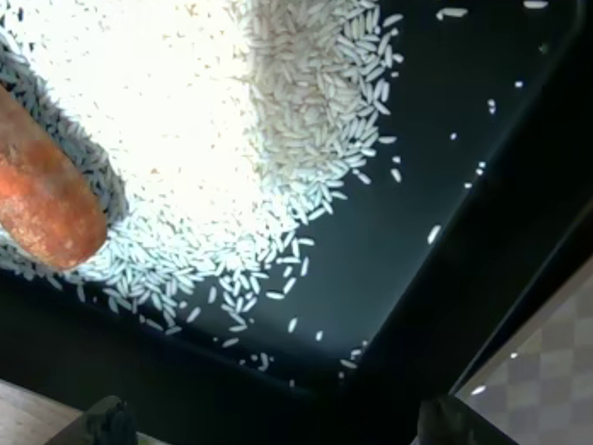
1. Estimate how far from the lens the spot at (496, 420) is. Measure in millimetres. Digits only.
223
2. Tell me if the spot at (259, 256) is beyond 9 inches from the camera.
Nope.
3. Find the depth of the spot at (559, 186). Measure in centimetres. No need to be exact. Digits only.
16
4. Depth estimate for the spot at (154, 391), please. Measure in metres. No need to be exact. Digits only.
0.18
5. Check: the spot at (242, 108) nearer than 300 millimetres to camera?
Yep.
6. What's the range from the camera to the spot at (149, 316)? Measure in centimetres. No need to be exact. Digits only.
20
